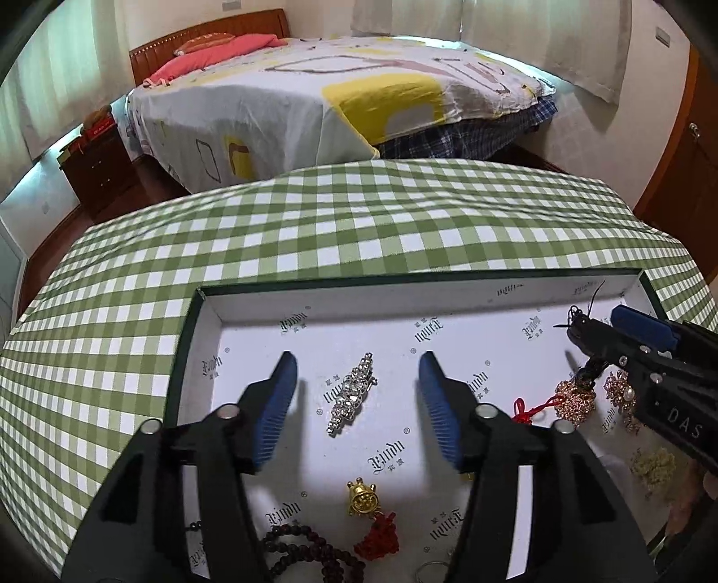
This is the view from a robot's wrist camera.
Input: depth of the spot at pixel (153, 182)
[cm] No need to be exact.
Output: Roughly 127 centimeters.
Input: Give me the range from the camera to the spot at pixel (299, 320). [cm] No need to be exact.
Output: Roughly 16 centimeters.
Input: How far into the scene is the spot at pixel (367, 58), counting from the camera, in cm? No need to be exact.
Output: Roughly 44 centimeters.
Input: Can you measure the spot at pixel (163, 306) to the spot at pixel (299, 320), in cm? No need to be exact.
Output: Roughly 11 centimeters.
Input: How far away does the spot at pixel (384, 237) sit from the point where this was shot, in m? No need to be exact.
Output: Roughly 0.19 meters.
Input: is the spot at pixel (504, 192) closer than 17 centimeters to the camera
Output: No.
